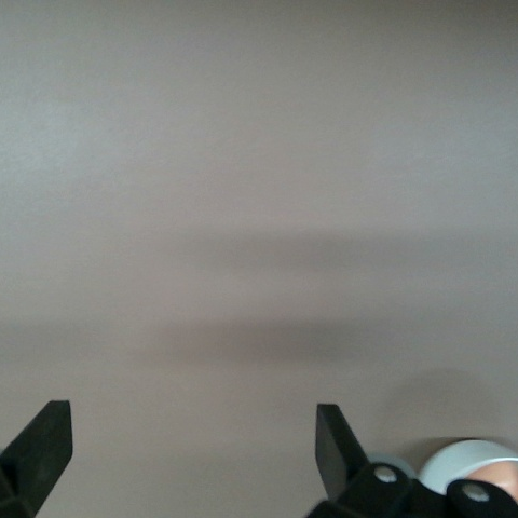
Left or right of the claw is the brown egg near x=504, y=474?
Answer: right
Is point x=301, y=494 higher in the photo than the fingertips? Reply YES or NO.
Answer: NO.
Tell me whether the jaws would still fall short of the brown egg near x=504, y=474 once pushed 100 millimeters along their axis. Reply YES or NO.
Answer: YES.
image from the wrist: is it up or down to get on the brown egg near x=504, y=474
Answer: down
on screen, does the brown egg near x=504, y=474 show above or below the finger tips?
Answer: Below.
